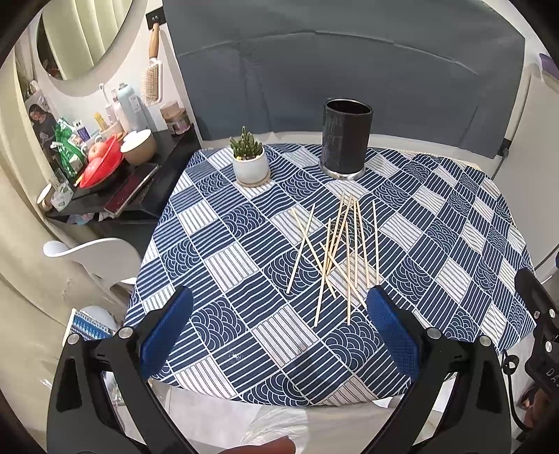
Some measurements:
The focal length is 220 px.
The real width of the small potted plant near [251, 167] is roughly 0.07 m.
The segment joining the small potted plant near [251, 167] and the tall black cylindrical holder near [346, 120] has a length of 0.22 m.
